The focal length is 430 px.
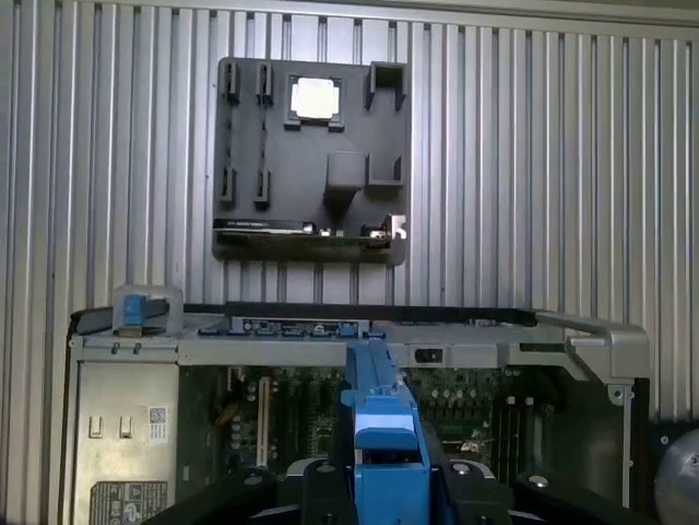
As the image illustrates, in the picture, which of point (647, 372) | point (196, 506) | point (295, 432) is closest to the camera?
point (196, 506)

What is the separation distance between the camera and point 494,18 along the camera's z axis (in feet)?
1.608

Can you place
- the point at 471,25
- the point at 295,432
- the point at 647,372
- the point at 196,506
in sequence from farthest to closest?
the point at 471,25
the point at 295,432
the point at 647,372
the point at 196,506

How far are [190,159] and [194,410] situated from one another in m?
0.263

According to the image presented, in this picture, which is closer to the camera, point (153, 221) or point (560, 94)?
point (153, 221)

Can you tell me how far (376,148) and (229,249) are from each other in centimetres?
19.0

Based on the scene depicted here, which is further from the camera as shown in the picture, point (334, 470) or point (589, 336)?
point (589, 336)

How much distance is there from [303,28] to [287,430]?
16.96 inches

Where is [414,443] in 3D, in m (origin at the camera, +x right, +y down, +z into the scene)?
(0.018, 0.047, 0.116)

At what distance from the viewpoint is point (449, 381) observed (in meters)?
0.457

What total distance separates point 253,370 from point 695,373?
1.665 ft

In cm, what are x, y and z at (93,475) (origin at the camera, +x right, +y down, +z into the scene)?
(-17.2, 14.0, 28.6)

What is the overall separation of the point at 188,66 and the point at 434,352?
39.3 centimetres

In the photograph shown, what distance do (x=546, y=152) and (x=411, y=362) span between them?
32.8 centimetres

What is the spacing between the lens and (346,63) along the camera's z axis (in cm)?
46.5

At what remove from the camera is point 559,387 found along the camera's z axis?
0.416m

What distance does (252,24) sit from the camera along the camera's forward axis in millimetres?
470

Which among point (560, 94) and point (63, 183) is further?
point (560, 94)

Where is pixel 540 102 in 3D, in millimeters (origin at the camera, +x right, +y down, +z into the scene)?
(220, -190, 491)

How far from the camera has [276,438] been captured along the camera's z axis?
43.8 centimetres

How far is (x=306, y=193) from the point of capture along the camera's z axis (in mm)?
457

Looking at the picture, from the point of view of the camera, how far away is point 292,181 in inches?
17.97

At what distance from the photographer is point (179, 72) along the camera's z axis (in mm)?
457
